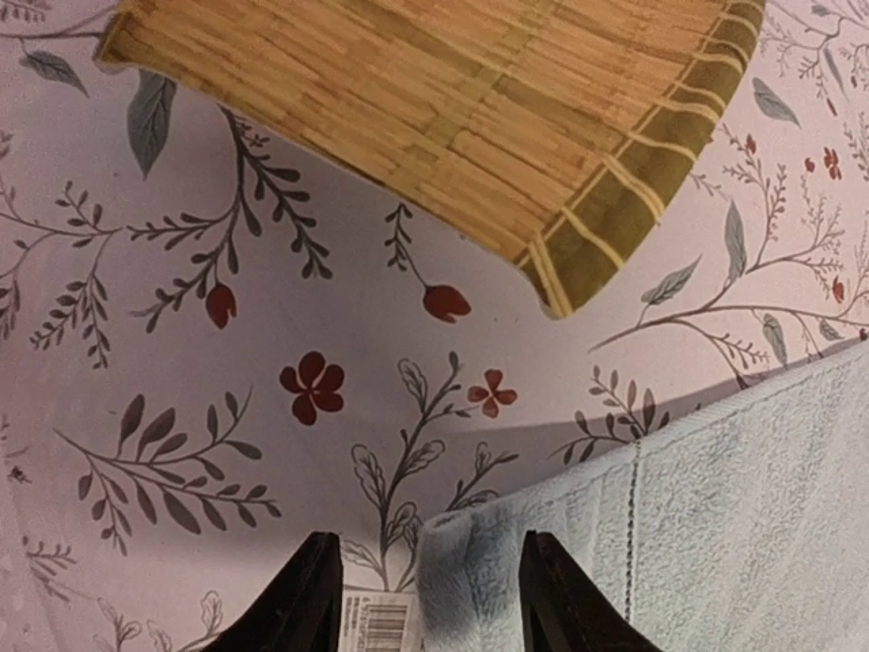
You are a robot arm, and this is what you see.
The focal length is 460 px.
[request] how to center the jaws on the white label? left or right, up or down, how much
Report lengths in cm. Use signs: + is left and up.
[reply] (+1.5, -3.7)
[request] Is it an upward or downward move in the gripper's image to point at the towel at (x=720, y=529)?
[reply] down
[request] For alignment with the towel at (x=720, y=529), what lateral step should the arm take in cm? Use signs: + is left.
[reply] -9.8
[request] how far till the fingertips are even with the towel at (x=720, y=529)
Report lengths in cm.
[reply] 2.1
